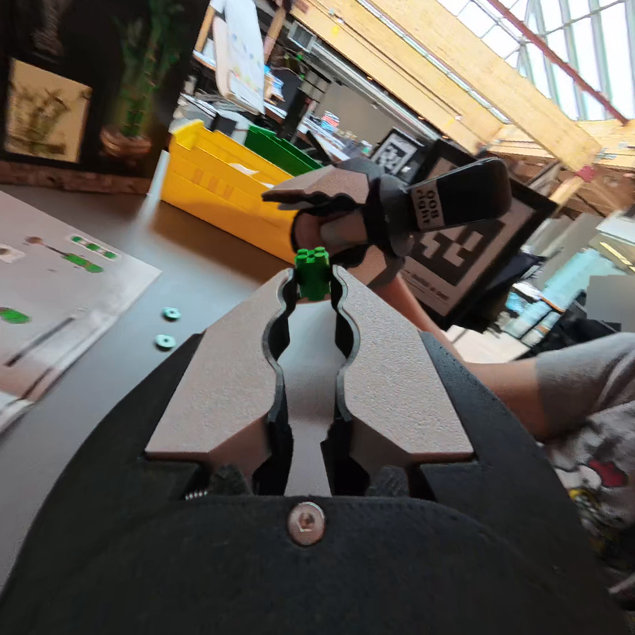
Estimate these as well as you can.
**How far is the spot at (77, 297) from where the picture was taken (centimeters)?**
around 27.0 cm

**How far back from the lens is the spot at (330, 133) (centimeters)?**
around 441.1 cm

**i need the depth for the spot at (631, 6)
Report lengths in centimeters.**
around 420.5 cm

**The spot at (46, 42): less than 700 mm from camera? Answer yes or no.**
yes

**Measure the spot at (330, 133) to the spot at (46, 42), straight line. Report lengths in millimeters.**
around 4806 mm

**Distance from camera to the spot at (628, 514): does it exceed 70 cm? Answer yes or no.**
no

